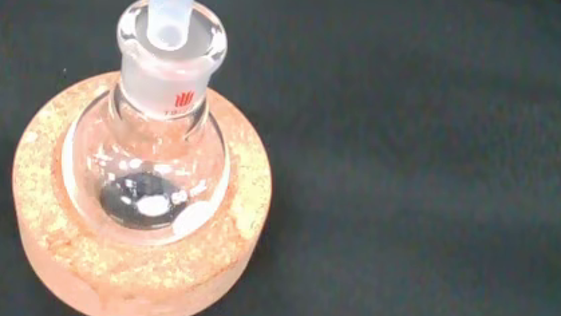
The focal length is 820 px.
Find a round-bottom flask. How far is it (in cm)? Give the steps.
Pixel: (145, 164)
Edge pixels: (75, 122), (216, 122)
Apparent size = 216 − 75 = 141 px
True size ≈ 4.1 cm
Distance from the camera = focal length × true size / apparent size = 820 × 4.1 / 141 = 23.8 cm
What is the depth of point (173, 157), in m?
0.23
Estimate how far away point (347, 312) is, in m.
0.27
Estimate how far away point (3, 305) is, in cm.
25.0
